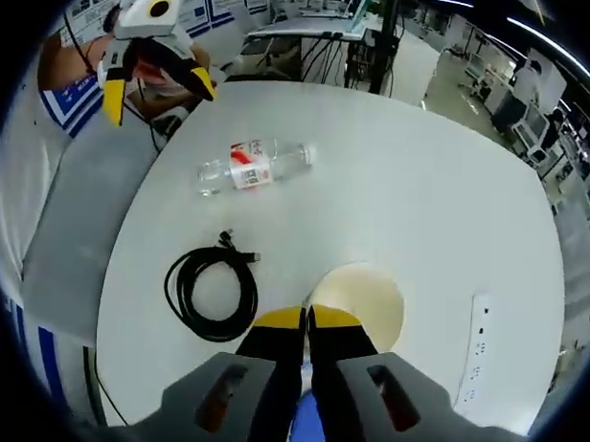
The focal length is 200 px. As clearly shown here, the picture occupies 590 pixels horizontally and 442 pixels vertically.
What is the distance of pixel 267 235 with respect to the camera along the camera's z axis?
0.807 ft

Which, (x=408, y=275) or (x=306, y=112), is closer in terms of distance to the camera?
(x=408, y=275)

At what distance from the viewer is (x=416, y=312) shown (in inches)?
7.78

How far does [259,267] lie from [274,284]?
27mm

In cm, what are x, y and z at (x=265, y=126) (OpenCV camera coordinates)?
(-5.4, -17.0, 33.6)

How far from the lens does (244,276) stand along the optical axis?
8.46 inches

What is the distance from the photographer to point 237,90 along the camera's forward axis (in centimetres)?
40.8

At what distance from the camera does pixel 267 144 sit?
0.796 ft

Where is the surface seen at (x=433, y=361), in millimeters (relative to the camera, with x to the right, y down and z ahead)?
(173, 183, 164)

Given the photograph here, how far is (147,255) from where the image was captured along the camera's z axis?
23.2 cm

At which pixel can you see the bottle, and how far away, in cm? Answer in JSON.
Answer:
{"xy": [254, 165], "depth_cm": 23.4}

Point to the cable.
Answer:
(211, 294)

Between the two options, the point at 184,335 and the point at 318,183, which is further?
the point at 318,183

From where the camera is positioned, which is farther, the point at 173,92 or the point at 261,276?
the point at 173,92

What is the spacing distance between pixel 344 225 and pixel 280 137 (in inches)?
7.32

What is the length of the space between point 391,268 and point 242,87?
0.50 metres

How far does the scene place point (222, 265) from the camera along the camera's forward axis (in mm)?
230

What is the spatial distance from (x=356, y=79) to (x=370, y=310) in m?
2.36

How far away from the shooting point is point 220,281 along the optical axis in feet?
0.72
